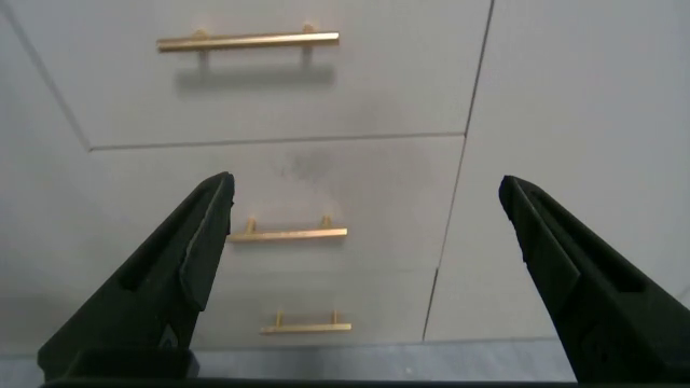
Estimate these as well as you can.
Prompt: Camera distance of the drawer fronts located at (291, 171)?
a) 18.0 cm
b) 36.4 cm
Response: b) 36.4 cm

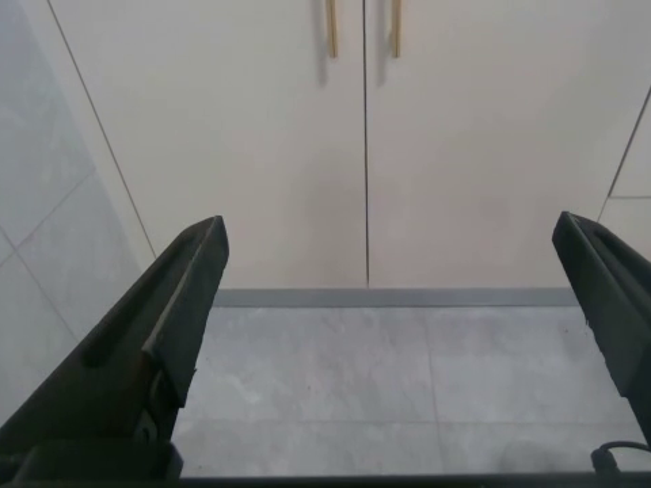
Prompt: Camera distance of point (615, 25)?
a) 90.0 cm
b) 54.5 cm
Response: b) 54.5 cm

